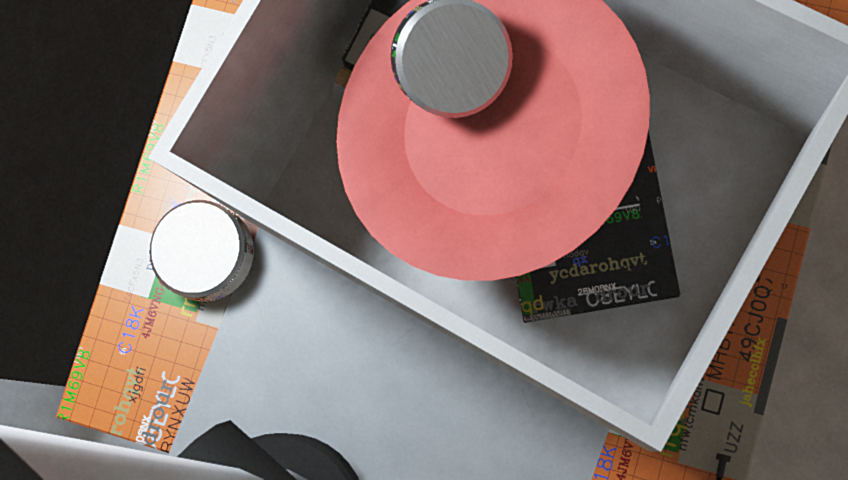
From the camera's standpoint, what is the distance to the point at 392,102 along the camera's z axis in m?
0.909

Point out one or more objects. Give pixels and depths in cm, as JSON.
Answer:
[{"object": "plate", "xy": [503, 154], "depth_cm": 87.2}]

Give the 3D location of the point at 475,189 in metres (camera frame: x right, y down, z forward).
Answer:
(0.038, -0.037, 0.874)

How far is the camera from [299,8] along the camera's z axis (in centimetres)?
90.6

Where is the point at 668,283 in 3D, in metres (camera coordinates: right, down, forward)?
(0.198, 0.035, 0.962)

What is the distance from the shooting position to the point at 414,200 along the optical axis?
886 millimetres

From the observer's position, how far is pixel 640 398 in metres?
0.964

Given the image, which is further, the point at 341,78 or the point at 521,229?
the point at 341,78

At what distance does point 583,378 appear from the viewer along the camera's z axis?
97.4 cm

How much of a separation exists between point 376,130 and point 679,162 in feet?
0.868

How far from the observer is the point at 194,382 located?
102.7 centimetres

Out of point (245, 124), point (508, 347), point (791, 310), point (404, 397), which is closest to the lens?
point (508, 347)

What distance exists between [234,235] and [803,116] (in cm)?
47.5

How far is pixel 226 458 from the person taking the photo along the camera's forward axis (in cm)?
84.0

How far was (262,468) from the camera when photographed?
0.847 meters

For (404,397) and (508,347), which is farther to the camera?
(404,397)

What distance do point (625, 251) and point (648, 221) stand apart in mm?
31
